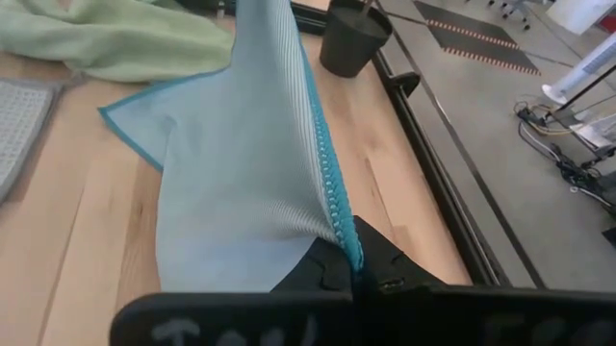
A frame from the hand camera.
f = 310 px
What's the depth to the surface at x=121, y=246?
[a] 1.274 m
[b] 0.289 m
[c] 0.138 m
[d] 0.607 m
b

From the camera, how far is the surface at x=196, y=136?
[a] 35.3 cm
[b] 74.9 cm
a

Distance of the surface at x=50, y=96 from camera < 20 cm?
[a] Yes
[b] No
b

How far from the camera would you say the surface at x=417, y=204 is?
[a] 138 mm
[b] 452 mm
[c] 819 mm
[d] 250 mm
b

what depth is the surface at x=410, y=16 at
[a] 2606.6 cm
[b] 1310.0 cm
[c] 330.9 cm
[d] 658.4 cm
c

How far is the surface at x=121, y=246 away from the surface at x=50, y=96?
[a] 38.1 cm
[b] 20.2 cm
b

